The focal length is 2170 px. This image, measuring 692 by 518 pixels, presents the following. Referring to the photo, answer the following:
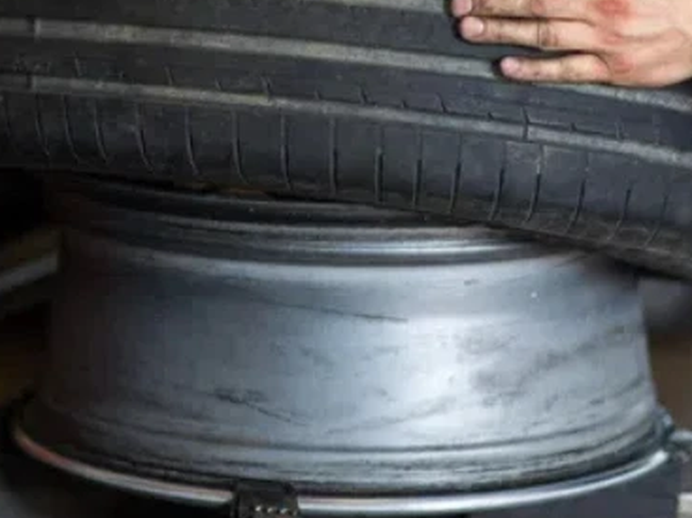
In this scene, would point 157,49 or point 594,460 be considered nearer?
point 157,49

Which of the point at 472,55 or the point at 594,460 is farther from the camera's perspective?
the point at 594,460

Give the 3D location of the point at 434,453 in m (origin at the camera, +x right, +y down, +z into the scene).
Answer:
(0.07, 0.15, 1.63)

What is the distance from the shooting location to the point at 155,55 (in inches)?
56.6

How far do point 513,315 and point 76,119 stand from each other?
0.38 m

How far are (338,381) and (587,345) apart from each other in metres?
0.22

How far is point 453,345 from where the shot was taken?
1.62m

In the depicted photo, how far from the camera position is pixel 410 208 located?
146 cm

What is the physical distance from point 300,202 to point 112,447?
258mm

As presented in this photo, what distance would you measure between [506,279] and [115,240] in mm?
298

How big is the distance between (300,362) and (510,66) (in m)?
0.29

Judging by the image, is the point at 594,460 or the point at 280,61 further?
the point at 594,460

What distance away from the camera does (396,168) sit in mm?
1434

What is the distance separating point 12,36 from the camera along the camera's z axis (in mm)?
1484

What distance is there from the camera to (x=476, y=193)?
4.75 feet

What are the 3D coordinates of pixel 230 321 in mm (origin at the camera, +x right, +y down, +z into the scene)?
(-85, 46, 1608)

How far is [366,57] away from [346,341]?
26 cm

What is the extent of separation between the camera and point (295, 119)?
4.68 ft

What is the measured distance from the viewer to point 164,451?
1643 mm

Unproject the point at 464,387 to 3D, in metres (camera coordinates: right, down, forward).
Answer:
(0.09, 0.10, 1.63)

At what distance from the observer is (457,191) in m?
1.45
